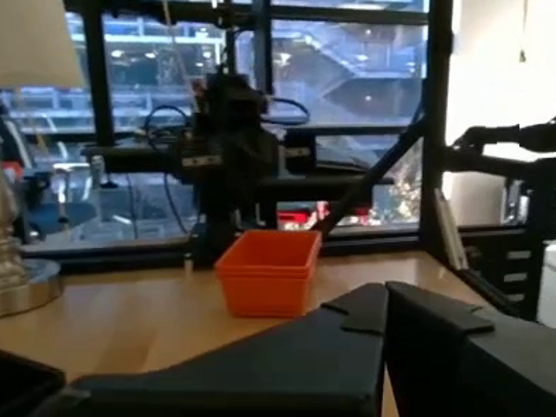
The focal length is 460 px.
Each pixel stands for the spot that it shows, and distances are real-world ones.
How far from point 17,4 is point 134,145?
60.6 cm

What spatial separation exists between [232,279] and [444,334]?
1.751 feet

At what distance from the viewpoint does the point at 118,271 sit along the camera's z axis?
2.616ft

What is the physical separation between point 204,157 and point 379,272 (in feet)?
1.077

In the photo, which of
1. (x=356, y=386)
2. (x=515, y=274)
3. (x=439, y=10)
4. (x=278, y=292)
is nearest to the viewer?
(x=356, y=386)

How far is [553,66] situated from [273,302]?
10.234 ft

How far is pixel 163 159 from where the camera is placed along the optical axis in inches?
47.13

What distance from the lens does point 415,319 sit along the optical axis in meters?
0.076

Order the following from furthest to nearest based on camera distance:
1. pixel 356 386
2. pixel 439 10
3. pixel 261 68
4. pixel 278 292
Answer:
pixel 261 68 → pixel 439 10 → pixel 278 292 → pixel 356 386

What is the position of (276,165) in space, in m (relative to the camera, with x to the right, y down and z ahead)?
(0.000, -0.054, 0.581)

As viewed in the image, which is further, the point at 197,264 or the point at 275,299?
the point at 197,264

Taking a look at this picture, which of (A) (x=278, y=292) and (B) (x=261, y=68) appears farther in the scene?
(B) (x=261, y=68)

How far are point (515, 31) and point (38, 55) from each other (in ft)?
9.870

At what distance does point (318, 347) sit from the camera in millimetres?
55

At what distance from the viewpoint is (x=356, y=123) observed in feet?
10.943

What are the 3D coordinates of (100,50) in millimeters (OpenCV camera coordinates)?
(-418, -379, 1170)

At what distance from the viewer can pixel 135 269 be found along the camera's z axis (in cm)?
80.2

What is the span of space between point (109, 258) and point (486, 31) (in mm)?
2851

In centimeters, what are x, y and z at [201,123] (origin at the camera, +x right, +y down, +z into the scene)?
(-10.7, -12.4, 69.0)

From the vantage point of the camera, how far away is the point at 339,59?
323.0 cm

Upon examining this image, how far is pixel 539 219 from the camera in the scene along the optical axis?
0.809 metres

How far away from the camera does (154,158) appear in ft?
3.911

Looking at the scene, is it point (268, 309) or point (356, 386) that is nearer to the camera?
point (356, 386)
